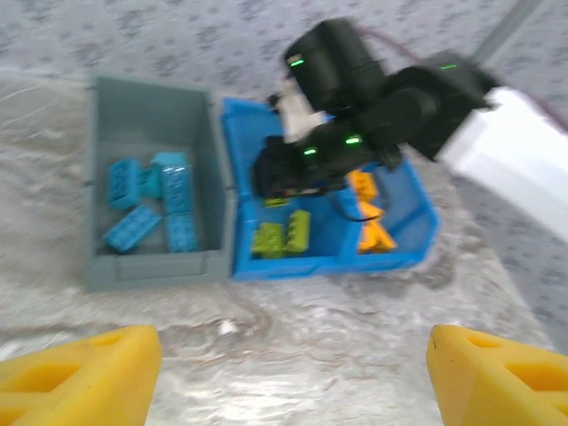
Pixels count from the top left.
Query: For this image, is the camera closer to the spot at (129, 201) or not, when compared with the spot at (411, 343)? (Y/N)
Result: Y
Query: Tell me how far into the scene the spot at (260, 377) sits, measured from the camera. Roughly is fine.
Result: The spot at (260, 377) sits about 406 mm away.
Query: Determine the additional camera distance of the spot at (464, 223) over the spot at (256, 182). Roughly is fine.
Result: 312 mm, approximately.
